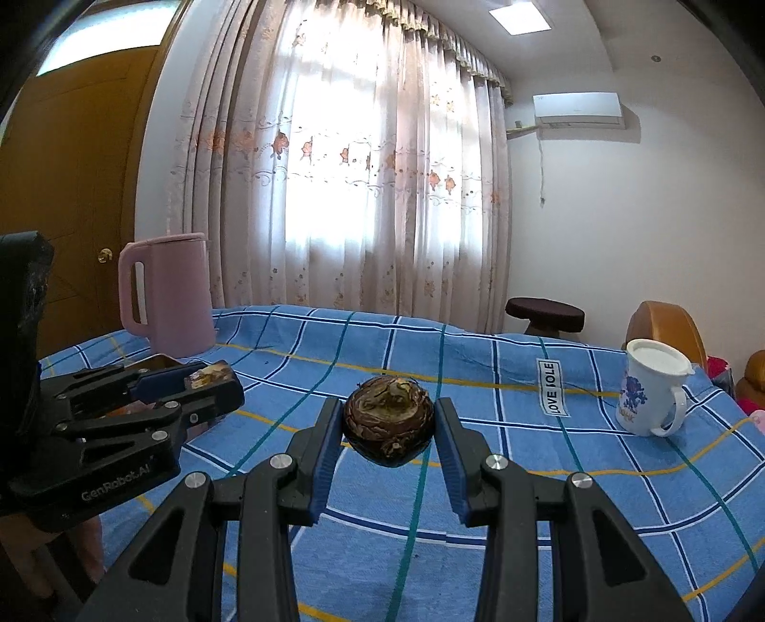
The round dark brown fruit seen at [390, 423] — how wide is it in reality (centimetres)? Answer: 3.7 cm
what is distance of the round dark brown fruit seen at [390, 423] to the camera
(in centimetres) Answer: 10.6 cm
